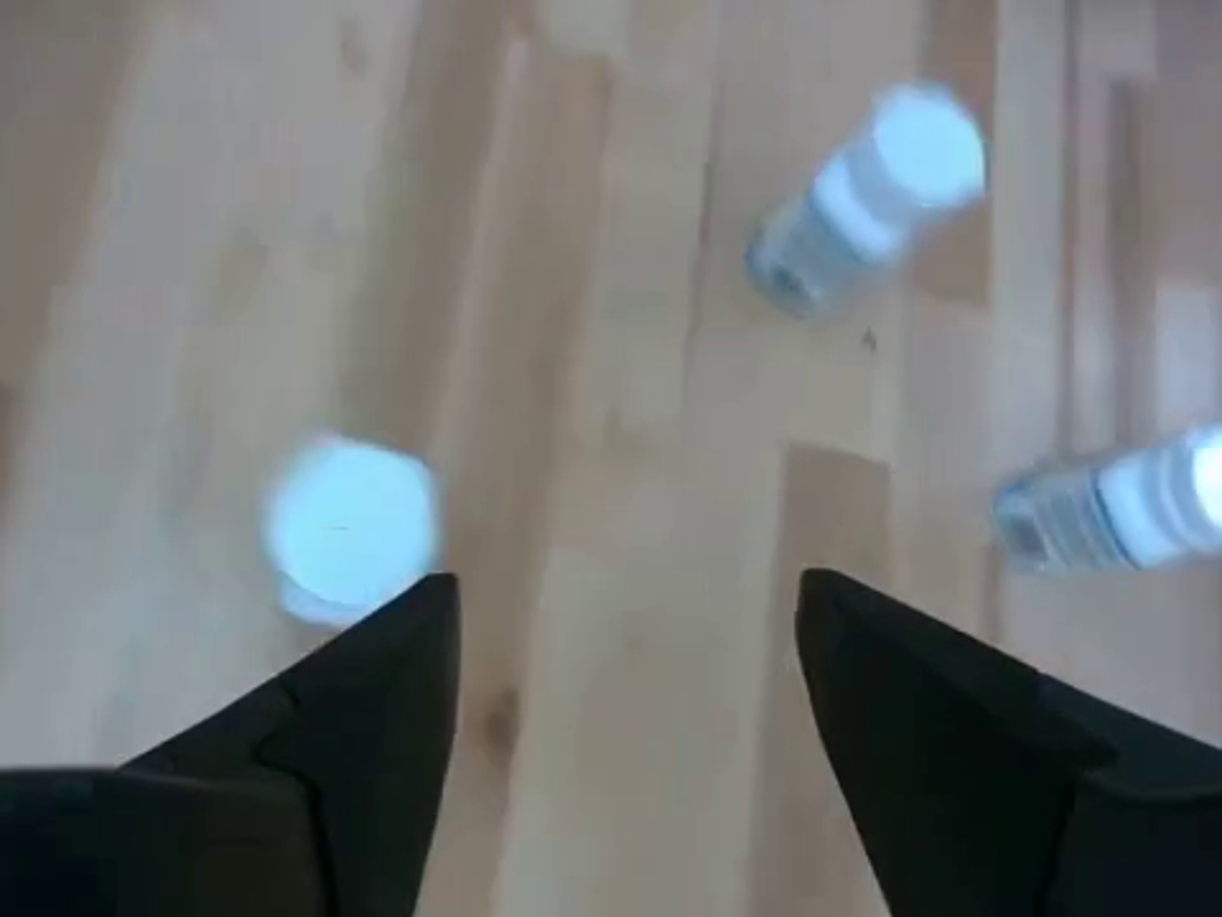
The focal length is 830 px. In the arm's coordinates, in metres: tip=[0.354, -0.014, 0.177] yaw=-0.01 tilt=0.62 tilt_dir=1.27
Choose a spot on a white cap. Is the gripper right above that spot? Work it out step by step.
White cap: pixel (350, 513)
Where the gripper would land: (476, 649)
Error right in the image: about -0.040 m
Error up in the image: about 0.030 m
Image right, in the arm's axes = (cos(yaw), sin(yaw)) = (cos(-0.01), sin(-0.01)) = (1.000, -0.010)
Image up, in the arm's axes = (-sin(yaw), cos(yaw)) = (0.010, 1.000)
Move = error right * image right + error up * image up = -0.040 * (1.000, -0.010) + 0.030 * (0.010, 1.000) = (-0.040, 0.030) m
New position = tip + move = (0.354, -0.014) + (-0.040, 0.030) = (0.314, 0.016) m
Distance to move = sqrt((-0.040)^2 + 0.030^2) = 0.050 m
Lined up (within 0.02 m)? 0.050 >= 0.02, so no
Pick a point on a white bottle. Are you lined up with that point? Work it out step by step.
White bottle: pixel (905, 177)
Where the gripper would land: (476, 649)
Error right in the image: about 0.119 m
Error up in the image: about 0.140 m
Image right, in the arm's axes = (cos(yaw), sin(yaw)) = (cos(-0.01), sin(-0.01)) = (1.000, -0.010)
Image up, in the arm's axes = (-sin(yaw), cos(yaw)) = (0.010, 1.000)
Move = error right * image right + error up * image up = 0.119 * (1.000, -0.010) + 0.140 * (0.010, 1.000) = (0.120, 0.139) m
New position = tip + move = (0.354, -0.014) + (0.120, 0.139) = (0.474, 0.125) m
Distance to move = sqrt(0.120^2 + 0.139^2) = 0.184 m
Lined up (within 0.02 m)? 0.184 >= 0.02, so no
